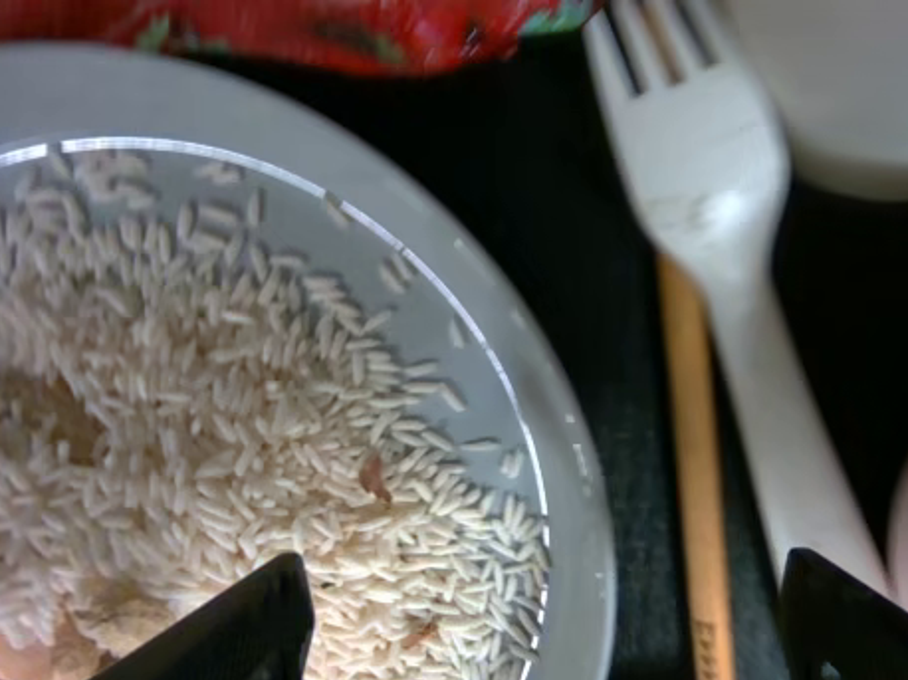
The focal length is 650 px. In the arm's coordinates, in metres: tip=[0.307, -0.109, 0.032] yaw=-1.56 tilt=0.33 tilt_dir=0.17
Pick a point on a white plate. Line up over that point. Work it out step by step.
White plate: at (14, 100)
Going straight down, the gripper lands at: (555, 503)
Gap right in the image ≈ -0.096 m
Gap up in the image ≈ 0.076 m
Image right, in the arm's axes = (cos(yaw), sin(yaw)) = (cos(-1.56), sin(-1.56)) = (0.011, -1.000)
Image up, in the arm's axes = (-sin(yaw), cos(yaw)) = (1.000, 0.011)
Move = gap right · image right + gap up · image up = -0.096 · (0.011, -1.000) + 0.076 · (1.000, 0.011) = (0.075, 0.097) m
New position = tip + move = (0.307, -0.109) + (0.075, 0.097) = (0.382, -0.012) m
Distance to move = √(0.075² + 0.097²) = 0.123 m
Lined up to begin with (within 0.02 m)? 0.123 ≥ 0.02, so no
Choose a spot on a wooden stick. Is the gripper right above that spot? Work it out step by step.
Wooden stick: at (688, 347)
Going straight down, the gripper lands at: (555, 503)
Gap right in the image ≈ 0.025 m
Gap up in the image ≈ 0.033 m
Image right, in the arm's axes = (cos(yaw), sin(yaw)) = (cos(-1.56), sin(-1.56)) = (0.011, -1.000)
Image up, in the arm's axes = (-sin(yaw), cos(yaw)) = (1.000, 0.011)
Move = gap right · image right + gap up · image up = 0.025 · (0.011, -1.000) + 0.033 · (1.000, 0.011) = (0.033, -0.025) m
New position = tip + move = (0.307, -0.109) + (0.033, -0.025) = (0.340, -0.134) m
Distance to move = √(0.033² + (-0.025)²) = 0.041 m
Lined up (within 0.02 m)? 0.041 ≥ 0.02, so no
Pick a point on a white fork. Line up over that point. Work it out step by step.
White fork: at (692, 121)
Going straight down, the gripper lands at: (555, 503)
Gap right in the image ≈ 0.023 m
Gap up in the image ≈ 0.072 m
Image right, in the arm's axes = (cos(yaw), sin(yaw)) = (cos(-1.56), sin(-1.56)) = (0.011, -1.000)
Image up, in the arm's axes = (-sin(yaw), cos(yaw)) = (1.000, 0.011)
Move = gap right · image right + gap up · image up = 0.023 · (0.011, -1.000) + 0.072 · (1.000, 0.011) = (0.072, -0.022) m
New position = tip + move = (0.307, -0.109) + (0.072, -0.022) = (0.379, -0.131) m
Distance to move = √(0.072² + (-0.022)²) = 0.075 m
Lined up to begin with (within 0.02 m)? 0.075 ≥ 0.02, so no
